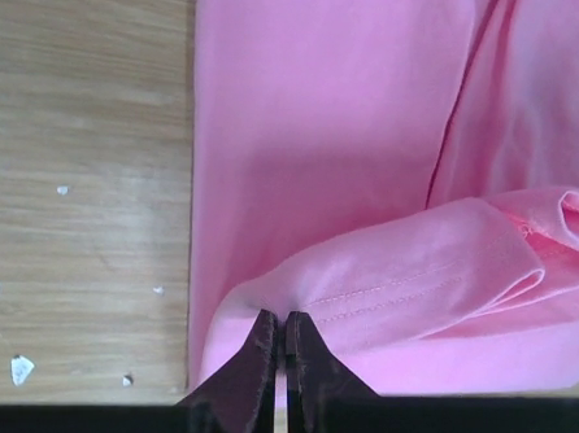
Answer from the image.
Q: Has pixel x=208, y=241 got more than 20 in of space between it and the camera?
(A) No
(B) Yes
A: A
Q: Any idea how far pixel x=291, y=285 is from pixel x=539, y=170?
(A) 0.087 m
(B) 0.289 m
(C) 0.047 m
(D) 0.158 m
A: D
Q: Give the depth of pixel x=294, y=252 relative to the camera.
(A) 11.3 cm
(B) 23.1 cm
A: B
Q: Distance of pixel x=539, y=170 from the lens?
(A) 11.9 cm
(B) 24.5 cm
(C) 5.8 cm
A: B
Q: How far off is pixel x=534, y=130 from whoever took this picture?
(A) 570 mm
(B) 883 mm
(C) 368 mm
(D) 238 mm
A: D
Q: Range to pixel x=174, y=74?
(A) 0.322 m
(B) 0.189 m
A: B
